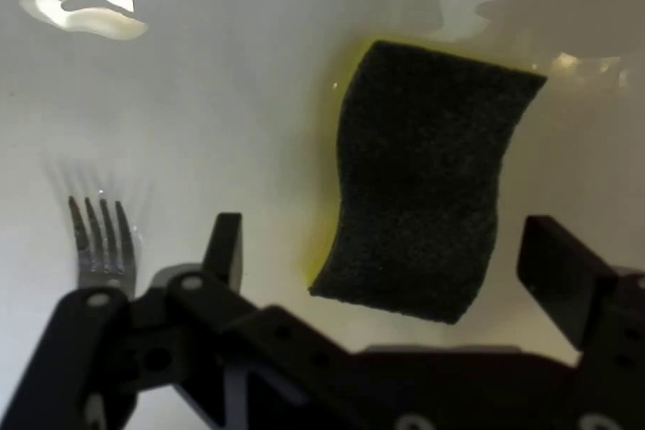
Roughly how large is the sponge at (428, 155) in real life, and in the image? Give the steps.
Real size ≈ 11.3 cm
Endpoints: (392, 310), (452, 54)
Apparent size = √((452 - 392)² + (310 - 54)²) = 263 px
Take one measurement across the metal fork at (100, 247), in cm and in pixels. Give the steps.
Real size ≈ 2.6 cm
Endpoints: (77, 250), (133, 243)
Apparent size = √((133 - 77)² + (250 - 243)²) = 56 px
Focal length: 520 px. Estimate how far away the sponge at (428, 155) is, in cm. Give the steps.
Distance = focal length · real size / apparent size = 520 · 11.3 / 263 = 22.3 cm
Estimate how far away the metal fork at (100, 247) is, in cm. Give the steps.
Distance = focal length · real size / apparent size = 520 · 2.6 / 56 = 24.1 cm
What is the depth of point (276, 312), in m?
0.097
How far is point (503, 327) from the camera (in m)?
0.262
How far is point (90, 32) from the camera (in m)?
0.211
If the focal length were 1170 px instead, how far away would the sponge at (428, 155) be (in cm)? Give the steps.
Distance = focal length · real size / apparent size = 1170 · 11.3 / 263 = 50.3 cm
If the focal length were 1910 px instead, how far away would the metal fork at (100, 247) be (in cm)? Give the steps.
Distance = focal length · real size / apparent size = 1910 · 2.6 / 56 = 88.7 cm
